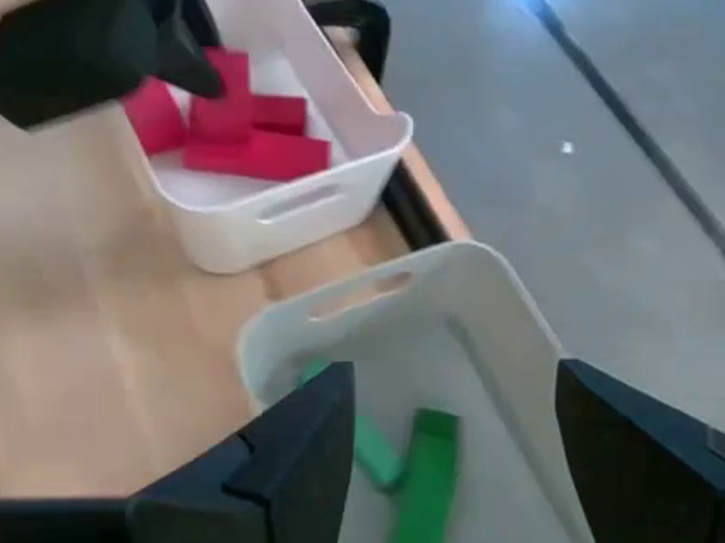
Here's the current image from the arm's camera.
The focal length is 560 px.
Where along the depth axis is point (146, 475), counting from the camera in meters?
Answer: 0.28m
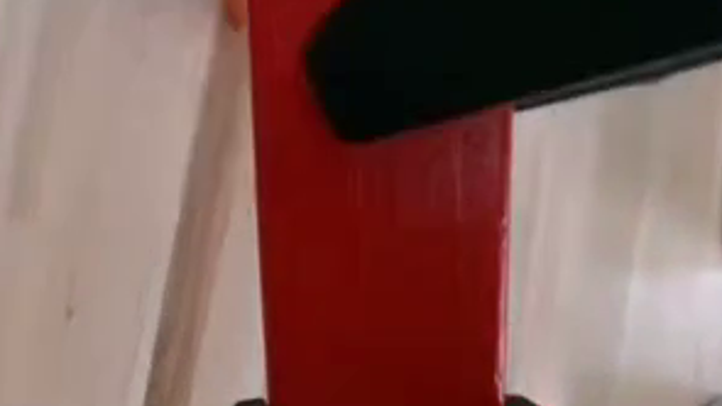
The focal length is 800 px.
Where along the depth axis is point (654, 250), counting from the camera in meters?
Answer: 0.40m
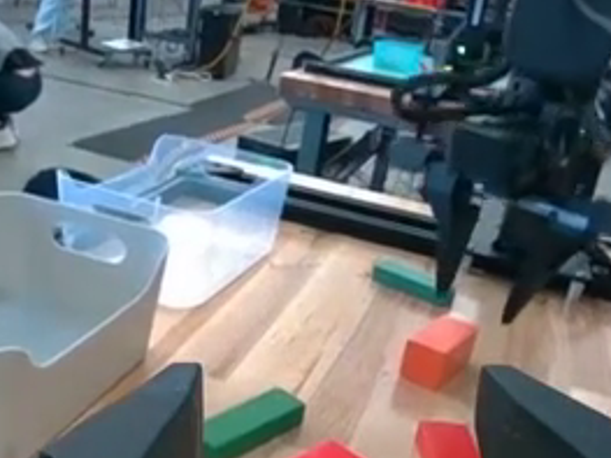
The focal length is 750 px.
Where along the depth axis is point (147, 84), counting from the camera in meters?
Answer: 5.10m
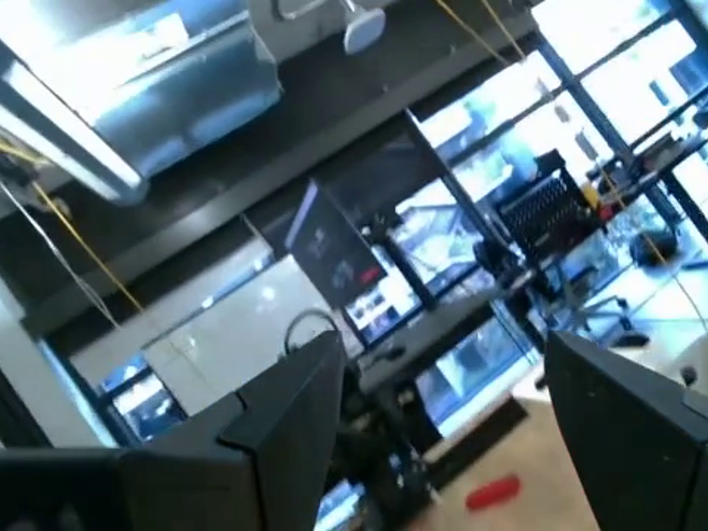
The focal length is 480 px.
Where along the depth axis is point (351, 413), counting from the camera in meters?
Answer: 0.65m
